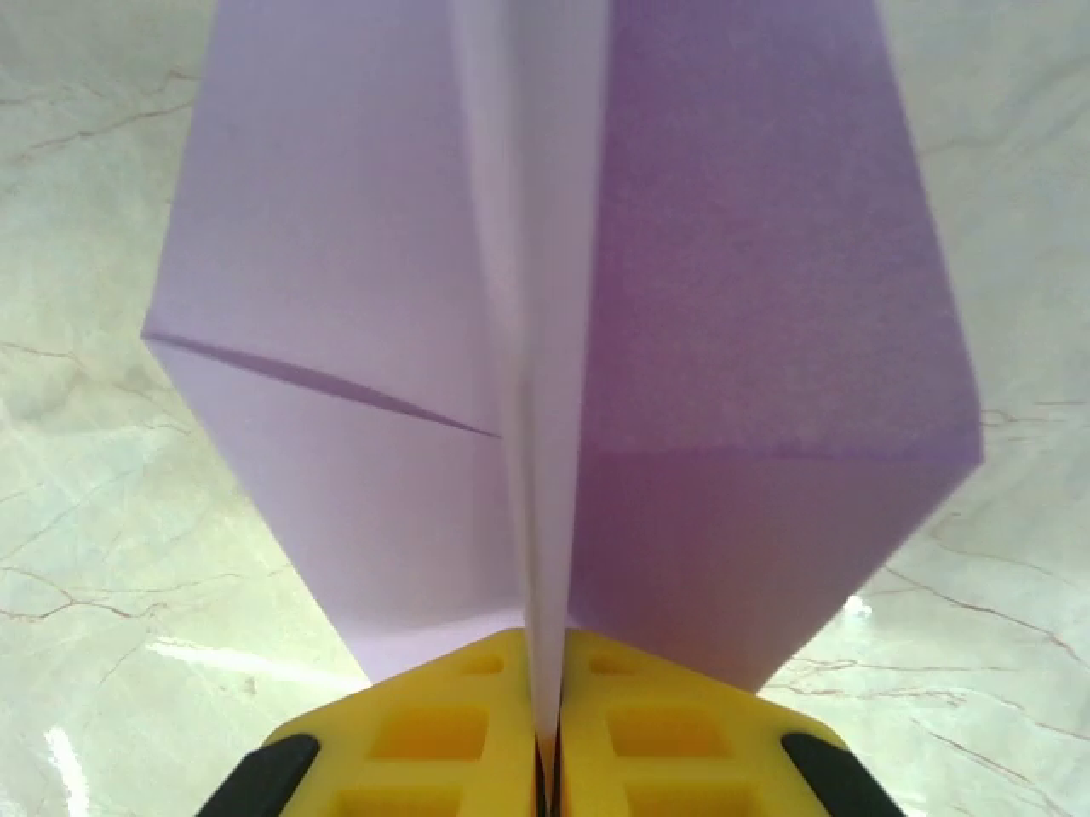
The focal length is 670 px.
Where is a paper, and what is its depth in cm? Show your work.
Pixel: (717, 373)
Edge pixels: (155, 350), (964, 350)
Apparent span = 964 - 155 = 809 px
Actual span ≈ 11.7 cm
Distance from the camera = focal length × actual span / apparent span = 670 × 11.7 / 809 = 9.7 cm
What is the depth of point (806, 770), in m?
0.057
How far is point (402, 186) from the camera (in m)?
0.091
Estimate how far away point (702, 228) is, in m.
0.086
